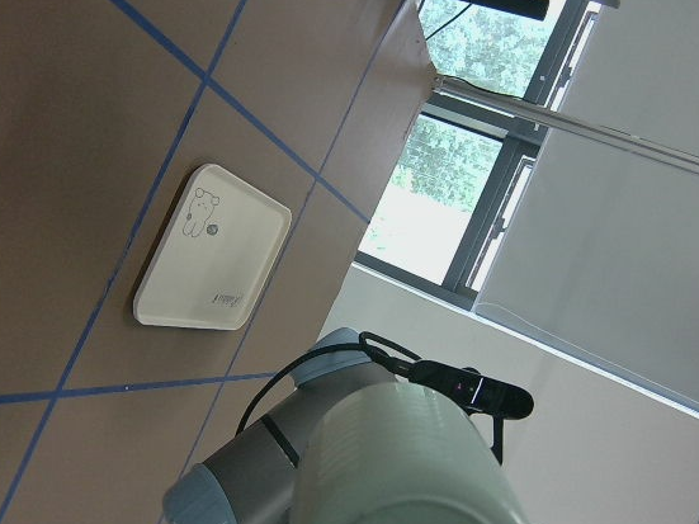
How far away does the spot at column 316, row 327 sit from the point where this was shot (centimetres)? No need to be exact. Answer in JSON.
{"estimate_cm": 139}

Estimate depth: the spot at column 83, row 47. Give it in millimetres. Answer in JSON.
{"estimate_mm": 518}

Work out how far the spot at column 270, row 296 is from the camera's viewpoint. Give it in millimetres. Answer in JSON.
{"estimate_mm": 1087}

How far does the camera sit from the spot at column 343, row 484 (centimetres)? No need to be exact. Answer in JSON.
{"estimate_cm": 13}

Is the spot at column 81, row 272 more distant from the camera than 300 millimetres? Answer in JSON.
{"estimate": true}

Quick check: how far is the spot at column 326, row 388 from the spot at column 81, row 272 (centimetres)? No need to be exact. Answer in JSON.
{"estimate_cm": 30}

